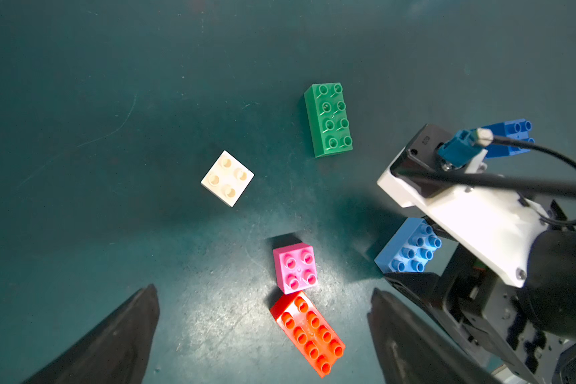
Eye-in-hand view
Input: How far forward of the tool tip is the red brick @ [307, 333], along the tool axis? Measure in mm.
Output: 51 mm.
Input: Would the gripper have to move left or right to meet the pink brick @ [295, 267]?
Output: Right.
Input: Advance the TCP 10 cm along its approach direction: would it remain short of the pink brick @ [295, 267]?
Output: No.
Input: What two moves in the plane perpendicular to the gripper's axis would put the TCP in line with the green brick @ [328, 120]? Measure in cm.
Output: Right by 5.9 cm, up by 3.9 cm.
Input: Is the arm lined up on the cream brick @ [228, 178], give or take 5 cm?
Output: Yes.
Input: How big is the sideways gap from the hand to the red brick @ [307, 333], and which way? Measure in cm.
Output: Right by 3.6 cm.
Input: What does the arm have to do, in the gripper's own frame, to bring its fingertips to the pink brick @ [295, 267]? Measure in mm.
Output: Right by 26 mm, down by 60 mm, forward by 75 mm.
